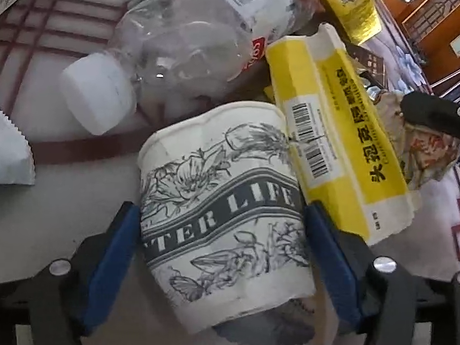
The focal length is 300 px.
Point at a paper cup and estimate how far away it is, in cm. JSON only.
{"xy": [226, 213], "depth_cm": 10.3}
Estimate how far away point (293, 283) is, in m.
0.092
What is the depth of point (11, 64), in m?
0.129
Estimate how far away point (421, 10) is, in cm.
207.4
